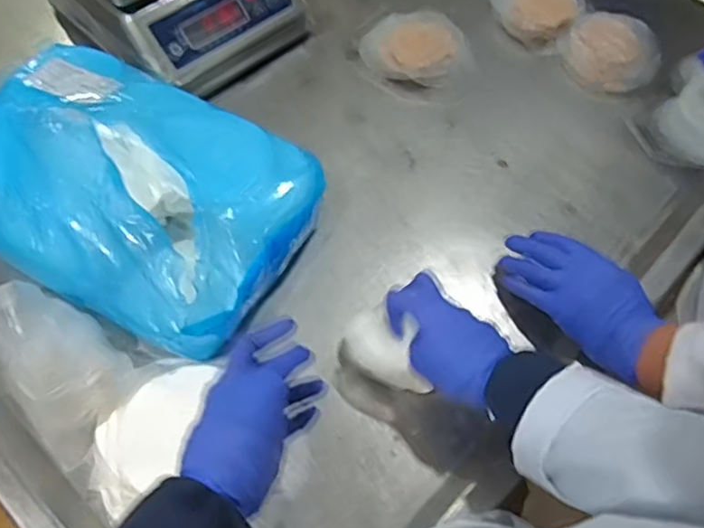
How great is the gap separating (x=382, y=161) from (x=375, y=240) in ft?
0.36

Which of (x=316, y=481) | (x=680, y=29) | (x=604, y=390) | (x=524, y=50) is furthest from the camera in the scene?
(x=680, y=29)

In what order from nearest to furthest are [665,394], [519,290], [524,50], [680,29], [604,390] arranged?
[604,390]
[665,394]
[519,290]
[524,50]
[680,29]

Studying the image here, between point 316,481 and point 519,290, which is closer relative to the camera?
point 316,481

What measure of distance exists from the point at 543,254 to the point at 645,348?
134 mm

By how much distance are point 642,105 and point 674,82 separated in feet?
0.26

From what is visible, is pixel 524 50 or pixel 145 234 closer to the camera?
pixel 145 234

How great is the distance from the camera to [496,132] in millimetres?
809

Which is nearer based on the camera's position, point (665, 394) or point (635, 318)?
point (665, 394)

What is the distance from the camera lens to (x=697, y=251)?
71.1 cm

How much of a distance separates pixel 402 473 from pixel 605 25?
664 millimetres

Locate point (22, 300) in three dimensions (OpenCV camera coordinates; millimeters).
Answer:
(-292, 32, 574)

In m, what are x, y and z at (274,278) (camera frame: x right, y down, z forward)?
(-0.080, 0.015, 0.660)

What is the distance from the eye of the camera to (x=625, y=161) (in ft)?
2.59

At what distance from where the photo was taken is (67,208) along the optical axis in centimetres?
60.7

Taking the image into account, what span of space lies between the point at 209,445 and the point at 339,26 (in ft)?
2.10

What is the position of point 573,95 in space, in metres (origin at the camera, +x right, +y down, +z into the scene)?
(0.294, -0.224, 0.838)

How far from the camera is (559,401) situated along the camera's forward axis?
0.47m

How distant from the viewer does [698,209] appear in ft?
2.47

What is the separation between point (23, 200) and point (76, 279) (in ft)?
0.30

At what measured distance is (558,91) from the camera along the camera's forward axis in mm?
841

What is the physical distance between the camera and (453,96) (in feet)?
2.66

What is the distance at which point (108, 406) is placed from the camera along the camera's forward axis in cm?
59.4
